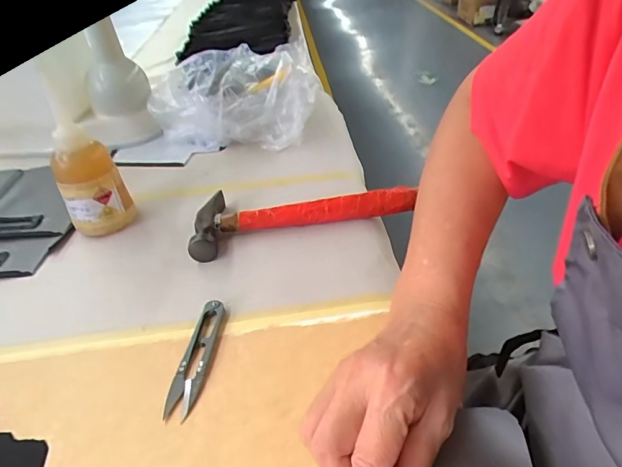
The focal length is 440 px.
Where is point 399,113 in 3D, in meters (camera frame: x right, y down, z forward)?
(0.514, -0.694, 2.536)

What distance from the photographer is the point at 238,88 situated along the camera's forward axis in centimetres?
57.6

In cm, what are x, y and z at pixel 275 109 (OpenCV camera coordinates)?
(-4.7, -16.3, 57.4)

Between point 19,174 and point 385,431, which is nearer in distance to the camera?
point 385,431

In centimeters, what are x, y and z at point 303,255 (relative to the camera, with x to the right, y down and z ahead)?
(-0.7, 2.2, 42.6)

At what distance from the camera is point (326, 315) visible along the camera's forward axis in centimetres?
36.7

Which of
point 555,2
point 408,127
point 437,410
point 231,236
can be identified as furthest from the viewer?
point 408,127

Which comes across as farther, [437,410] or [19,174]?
[19,174]

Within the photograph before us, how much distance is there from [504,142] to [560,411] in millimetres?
187

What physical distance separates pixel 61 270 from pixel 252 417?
0.267 meters

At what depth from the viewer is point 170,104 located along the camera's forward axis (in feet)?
1.935

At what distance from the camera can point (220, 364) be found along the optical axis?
0.338 m

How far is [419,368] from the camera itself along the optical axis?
246 mm

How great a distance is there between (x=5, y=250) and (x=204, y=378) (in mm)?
300

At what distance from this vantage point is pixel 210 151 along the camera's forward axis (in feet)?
2.008

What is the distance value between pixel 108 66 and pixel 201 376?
45.8 centimetres

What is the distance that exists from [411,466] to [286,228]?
0.881 feet

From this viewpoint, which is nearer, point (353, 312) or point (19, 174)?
point (353, 312)

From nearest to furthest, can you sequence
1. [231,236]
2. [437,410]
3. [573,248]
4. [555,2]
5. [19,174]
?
[573,248] → [437,410] → [555,2] → [231,236] → [19,174]

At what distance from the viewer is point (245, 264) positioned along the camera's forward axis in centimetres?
42.2

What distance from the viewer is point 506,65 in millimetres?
327

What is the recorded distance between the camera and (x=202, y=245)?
42.0cm

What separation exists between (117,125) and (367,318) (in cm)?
48.0
